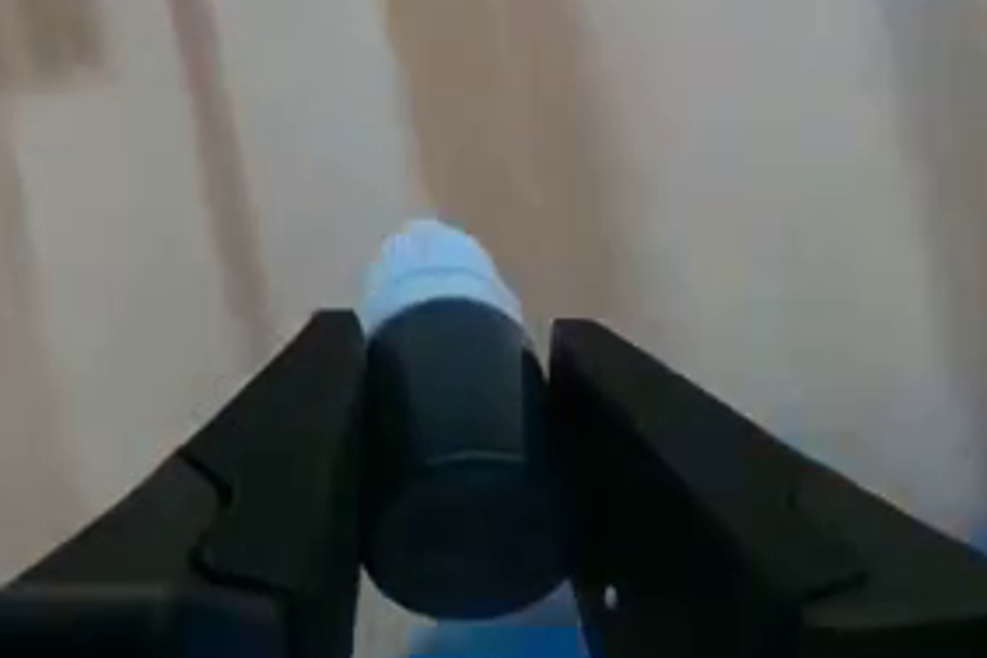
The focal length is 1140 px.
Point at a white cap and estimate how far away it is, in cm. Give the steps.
Location: (435, 267)
Endpoints: (366, 278), (495, 269)
Span in pixels = sqrt((495 - 366)^2 + (278 - 269)^2) = 129 px
Actual span ≈ 1.3 cm
Depth = focal length * actual span / span in pixels = 1140 * 1.3 / 129 = 11.5 cm
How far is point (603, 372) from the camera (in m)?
0.09
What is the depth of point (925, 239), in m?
0.21
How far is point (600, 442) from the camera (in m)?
0.09
